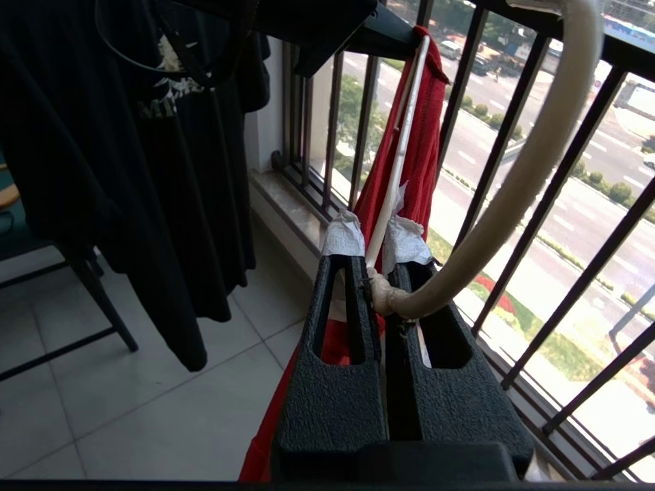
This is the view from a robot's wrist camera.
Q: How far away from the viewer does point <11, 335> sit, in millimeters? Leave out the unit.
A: 1303
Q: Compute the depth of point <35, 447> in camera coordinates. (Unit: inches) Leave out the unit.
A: 43.9
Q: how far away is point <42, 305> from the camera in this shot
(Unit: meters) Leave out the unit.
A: 1.376
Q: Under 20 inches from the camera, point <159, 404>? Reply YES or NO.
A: NO
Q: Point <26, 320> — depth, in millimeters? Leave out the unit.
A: 1337
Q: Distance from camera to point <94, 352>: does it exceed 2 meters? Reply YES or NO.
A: NO
